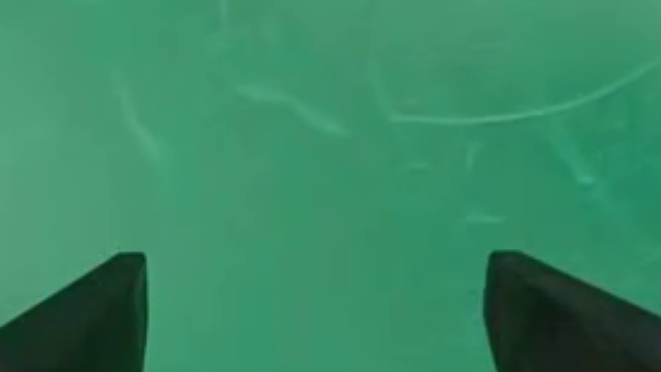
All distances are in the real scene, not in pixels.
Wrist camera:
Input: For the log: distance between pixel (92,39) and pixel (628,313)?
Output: 8.5in
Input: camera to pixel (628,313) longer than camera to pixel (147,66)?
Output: No
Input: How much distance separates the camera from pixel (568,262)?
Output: 8.7in
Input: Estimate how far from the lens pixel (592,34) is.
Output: 8.2in
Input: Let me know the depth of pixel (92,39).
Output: 10.2in
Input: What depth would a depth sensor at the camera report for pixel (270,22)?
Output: 9.4in
